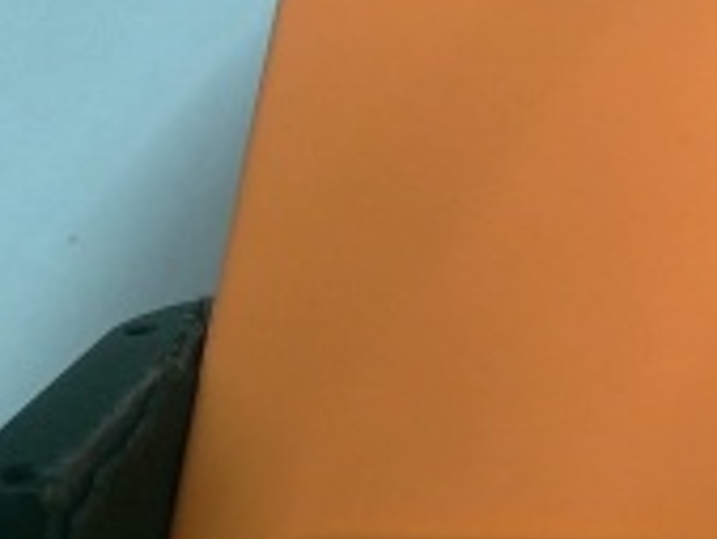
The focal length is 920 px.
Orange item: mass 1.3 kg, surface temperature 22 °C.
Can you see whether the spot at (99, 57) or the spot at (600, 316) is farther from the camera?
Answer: spot at (99, 57)
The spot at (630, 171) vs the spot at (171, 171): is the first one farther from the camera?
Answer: Nope
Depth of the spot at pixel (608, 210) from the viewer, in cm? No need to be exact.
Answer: 9
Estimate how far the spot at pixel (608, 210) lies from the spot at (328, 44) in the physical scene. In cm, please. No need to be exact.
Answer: 3
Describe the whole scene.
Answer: A large, plain orange surface with a straight, slanted left edge fills most of the view. To its left is a pale blue background with a soft shadow, and a dark, angular part, probably the gripper's, reaches in from the lower left corner.
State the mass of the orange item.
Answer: The orange item has a mass of 1.3 kg.
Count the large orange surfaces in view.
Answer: One orange surface.
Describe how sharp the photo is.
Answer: The photo is soft and blurry, with little fine detail visible.
